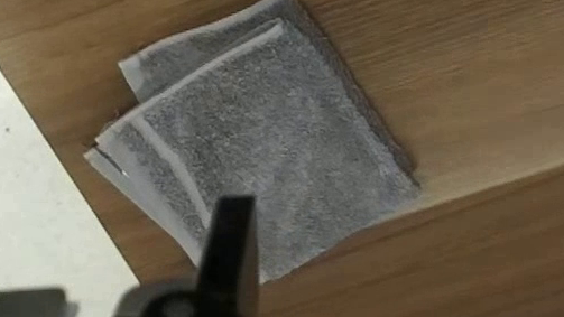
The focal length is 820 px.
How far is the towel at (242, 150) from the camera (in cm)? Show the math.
Real span ≈ 17.9 cm
Opposite edges: (177, 34), (306, 263)
Span in the image = √((306 − 177)² + (263 − 34)²) = 263 px
Depth = focal length × real span ÷ span in the image = 820 × 17.9 ÷ 263 = 55.8 cm
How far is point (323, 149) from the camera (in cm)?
53.3
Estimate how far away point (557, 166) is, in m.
0.579
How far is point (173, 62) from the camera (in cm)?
54.1
